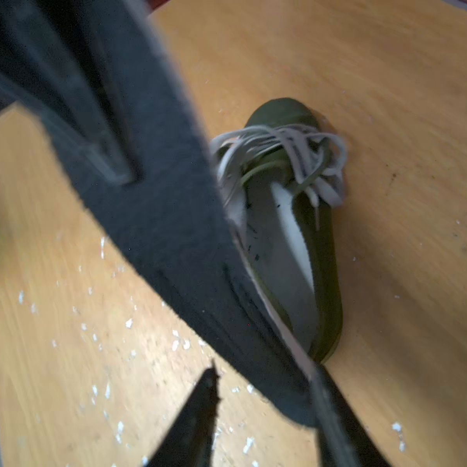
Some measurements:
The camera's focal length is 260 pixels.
### With 8.8 centimetres more along my pointing direction, would I still be short of the green shoe seen at (278,169)?
yes

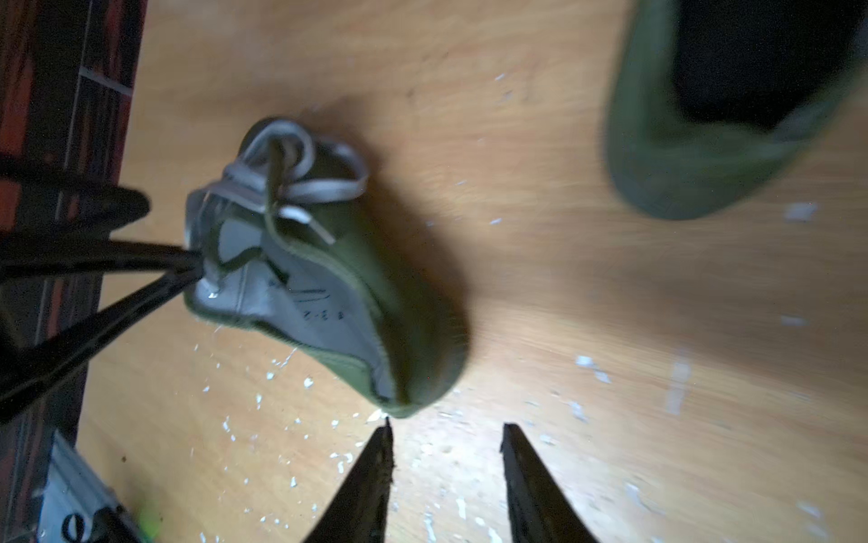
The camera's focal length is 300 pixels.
### With 3.9 centimetres more along my pointing direction, would I still be short of the black insole seen at (785,32)?
yes

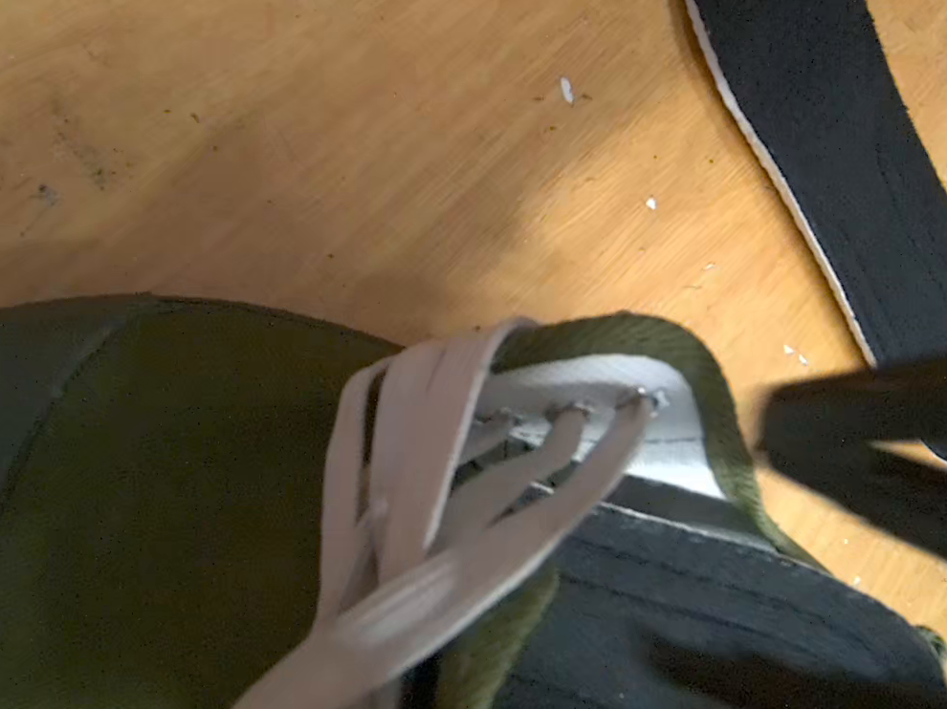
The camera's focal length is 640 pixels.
### With 2 centimetres more along my pointing direction, would I still be short of the green shoe seen at (132,454)?
yes

